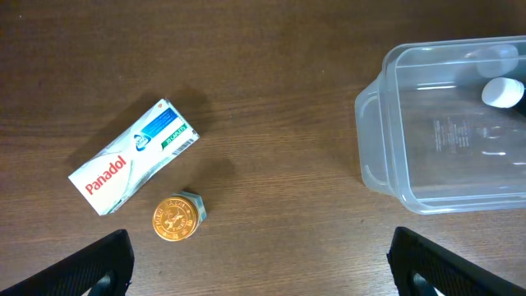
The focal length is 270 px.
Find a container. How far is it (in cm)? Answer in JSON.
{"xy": [442, 142], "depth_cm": 30.4}
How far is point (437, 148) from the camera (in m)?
0.30
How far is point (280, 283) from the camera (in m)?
0.28
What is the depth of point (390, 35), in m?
0.31
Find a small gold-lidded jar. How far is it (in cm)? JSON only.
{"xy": [179, 215], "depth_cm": 23.5}
